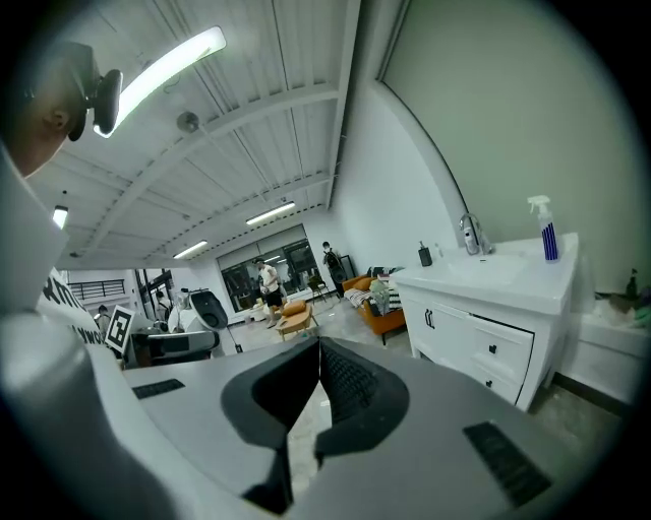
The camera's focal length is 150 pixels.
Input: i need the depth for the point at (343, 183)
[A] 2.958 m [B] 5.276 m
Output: [A] 2.958 m
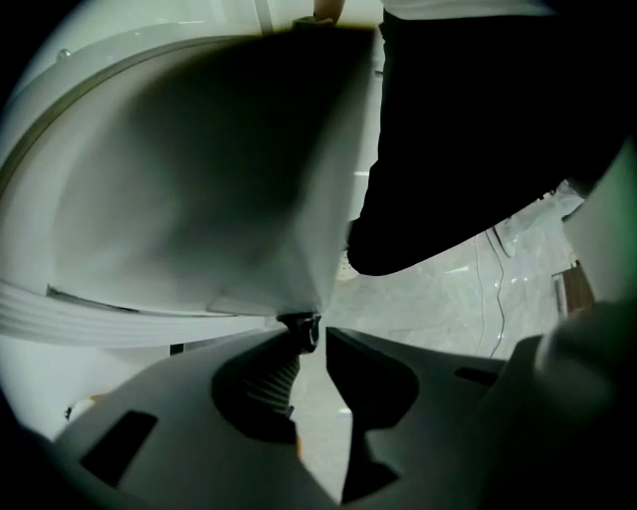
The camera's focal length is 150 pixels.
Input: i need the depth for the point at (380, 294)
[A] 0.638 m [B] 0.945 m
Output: [A] 0.638 m
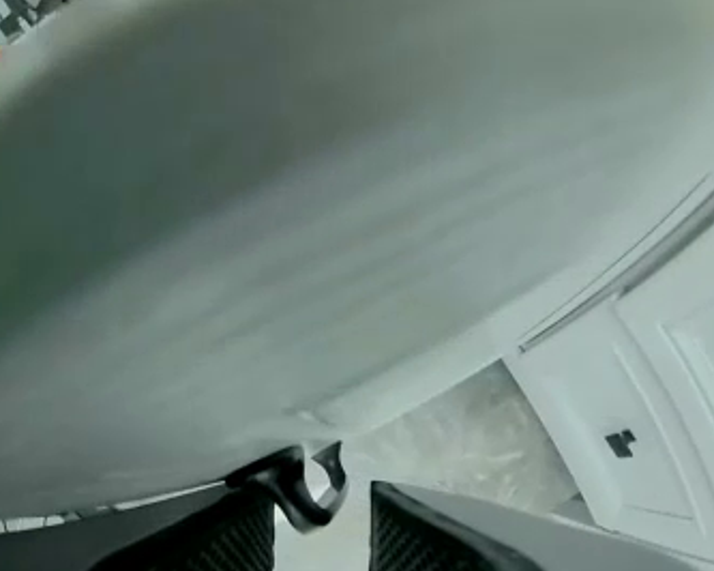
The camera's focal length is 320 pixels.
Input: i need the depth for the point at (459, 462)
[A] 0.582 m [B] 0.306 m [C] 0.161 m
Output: [A] 0.582 m
